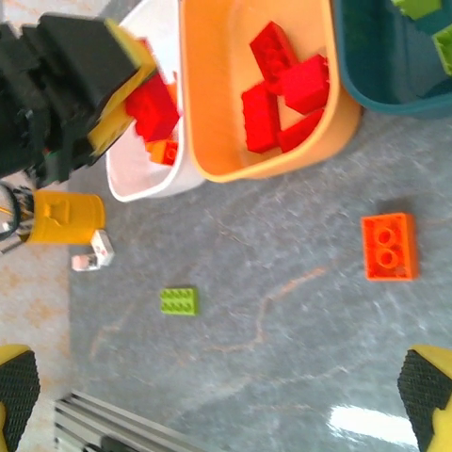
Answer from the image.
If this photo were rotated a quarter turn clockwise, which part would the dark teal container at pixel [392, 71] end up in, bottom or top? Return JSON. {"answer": "bottom"}
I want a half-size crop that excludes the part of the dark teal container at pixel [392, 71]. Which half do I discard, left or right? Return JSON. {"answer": "right"}
